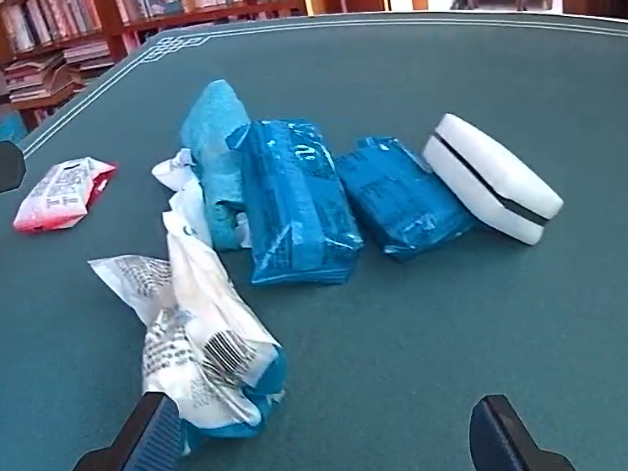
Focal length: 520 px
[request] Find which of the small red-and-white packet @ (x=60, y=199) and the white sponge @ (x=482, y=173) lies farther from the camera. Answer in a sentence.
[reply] Of the two, the small red-and-white packet @ (x=60, y=199) and the white sponge @ (x=482, y=173), the farther is the small red-and-white packet.
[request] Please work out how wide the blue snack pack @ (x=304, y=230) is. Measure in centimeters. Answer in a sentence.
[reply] To grasp the blue snack pack @ (x=304, y=230), the gripper must open about 4.7cm.
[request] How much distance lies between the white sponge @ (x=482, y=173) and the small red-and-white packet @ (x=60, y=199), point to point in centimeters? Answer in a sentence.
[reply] distance from the white sponge @ (x=482, y=173) to the small red-and-white packet @ (x=60, y=199) is roughly 26.1cm
